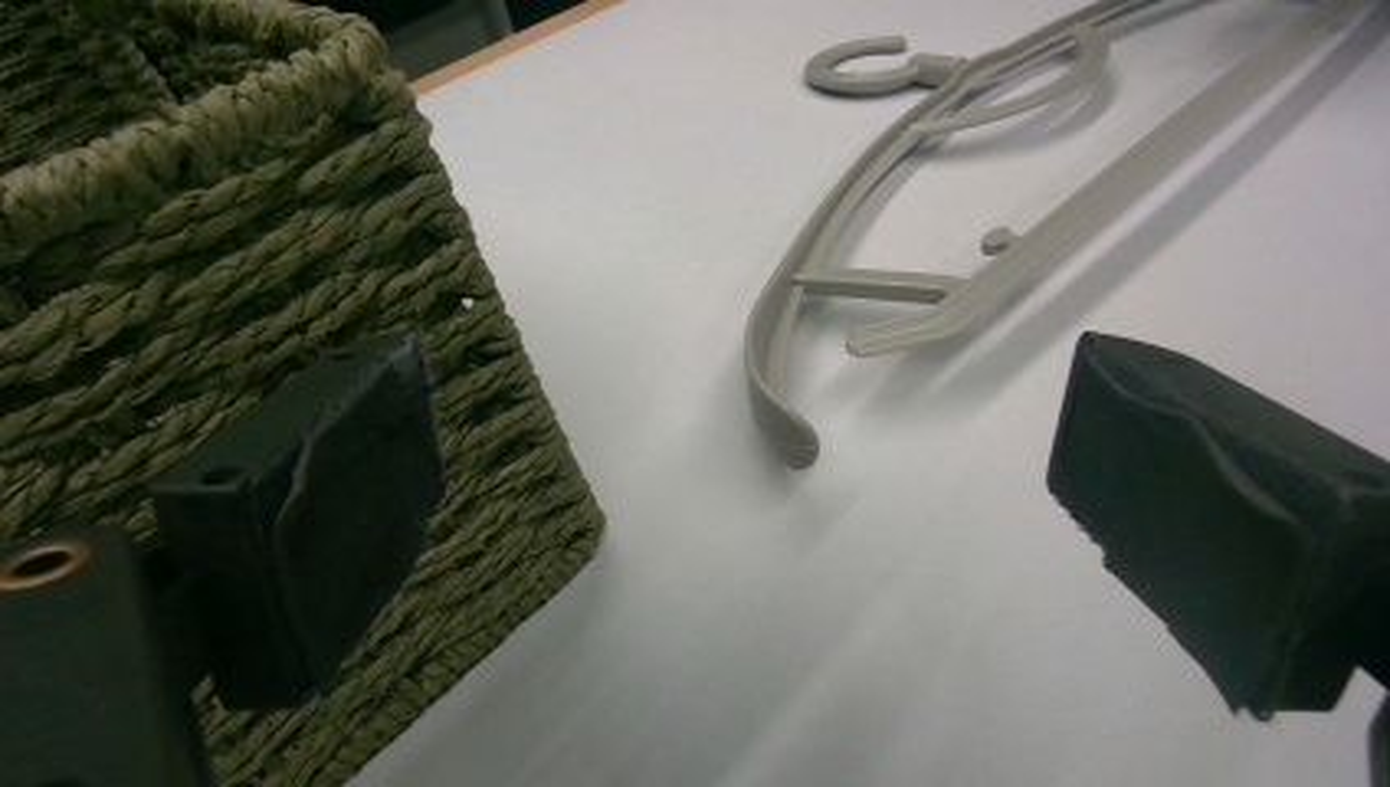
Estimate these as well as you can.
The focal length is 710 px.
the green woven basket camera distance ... 89 mm
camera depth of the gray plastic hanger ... 221 mm
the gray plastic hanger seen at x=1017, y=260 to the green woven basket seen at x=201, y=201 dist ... 210 mm
